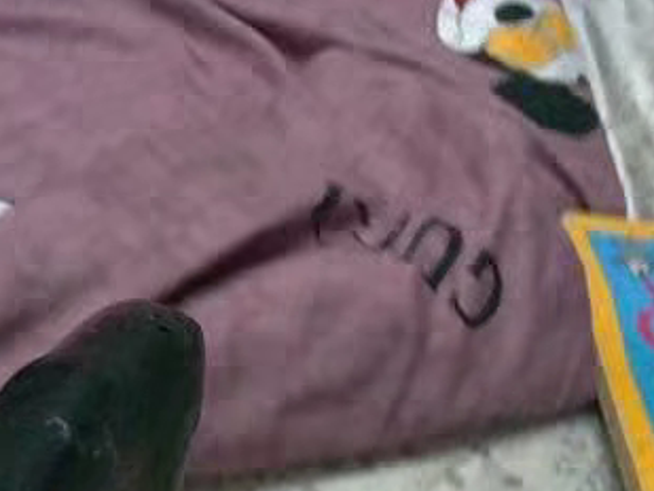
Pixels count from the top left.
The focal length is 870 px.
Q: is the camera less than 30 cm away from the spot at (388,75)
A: No
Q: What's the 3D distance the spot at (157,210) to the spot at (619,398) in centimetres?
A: Somewhere around 17.2 cm.
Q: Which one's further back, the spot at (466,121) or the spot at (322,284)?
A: The farther one is the spot at (466,121).
